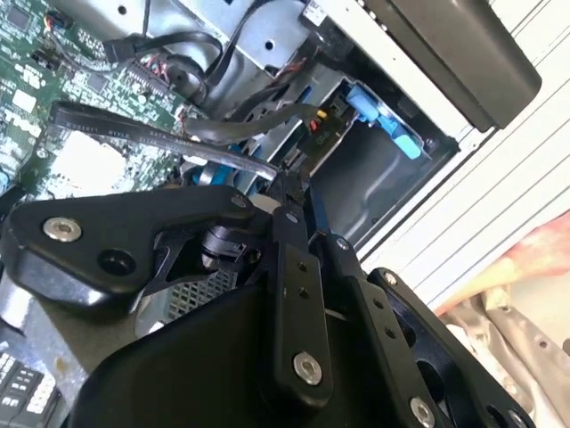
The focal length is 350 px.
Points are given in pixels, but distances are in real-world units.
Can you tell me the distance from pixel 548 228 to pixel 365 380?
2.071 feet

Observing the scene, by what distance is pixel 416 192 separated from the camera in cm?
18.5

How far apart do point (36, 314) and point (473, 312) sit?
816 millimetres

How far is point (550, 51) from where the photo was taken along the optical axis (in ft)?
1.05

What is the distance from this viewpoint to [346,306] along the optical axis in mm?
94

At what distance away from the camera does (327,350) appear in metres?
0.07

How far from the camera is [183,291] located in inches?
9.50

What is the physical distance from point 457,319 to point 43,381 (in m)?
0.67

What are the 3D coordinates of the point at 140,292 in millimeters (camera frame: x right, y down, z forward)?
(-28, 15, 68)

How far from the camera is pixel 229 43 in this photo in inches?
7.61

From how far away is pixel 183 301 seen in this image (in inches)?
9.17

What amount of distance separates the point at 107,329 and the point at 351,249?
0.266 ft

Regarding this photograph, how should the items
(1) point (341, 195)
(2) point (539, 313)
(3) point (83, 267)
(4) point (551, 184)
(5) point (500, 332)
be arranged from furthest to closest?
(2) point (539, 313)
(5) point (500, 332)
(4) point (551, 184)
(1) point (341, 195)
(3) point (83, 267)

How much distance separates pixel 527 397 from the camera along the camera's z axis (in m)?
0.56

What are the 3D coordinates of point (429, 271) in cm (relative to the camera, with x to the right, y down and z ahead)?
(18.5, 7.4, 44.4)

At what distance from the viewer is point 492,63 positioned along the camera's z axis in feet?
0.49

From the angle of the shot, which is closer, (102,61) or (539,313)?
(102,61)

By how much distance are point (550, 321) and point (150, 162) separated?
856mm

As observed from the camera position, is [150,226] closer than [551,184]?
Yes

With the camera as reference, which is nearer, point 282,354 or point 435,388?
point 282,354

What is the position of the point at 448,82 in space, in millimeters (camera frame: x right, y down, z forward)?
(72, -57, 153)

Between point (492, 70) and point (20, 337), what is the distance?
7.36 inches

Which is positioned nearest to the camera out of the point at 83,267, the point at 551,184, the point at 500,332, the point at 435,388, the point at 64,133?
the point at 83,267
